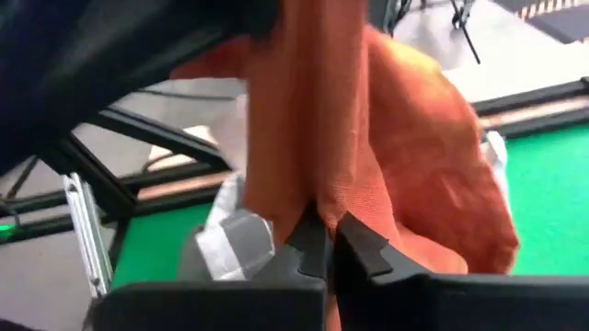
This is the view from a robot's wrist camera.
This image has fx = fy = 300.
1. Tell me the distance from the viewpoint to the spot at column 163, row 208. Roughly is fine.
15 in.
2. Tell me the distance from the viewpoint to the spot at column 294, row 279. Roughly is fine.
2 in.
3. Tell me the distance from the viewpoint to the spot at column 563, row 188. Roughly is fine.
13 in.
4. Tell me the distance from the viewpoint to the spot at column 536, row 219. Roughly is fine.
12 in.
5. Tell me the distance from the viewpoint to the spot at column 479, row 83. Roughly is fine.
17 in.
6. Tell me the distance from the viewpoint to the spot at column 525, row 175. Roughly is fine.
13 in.
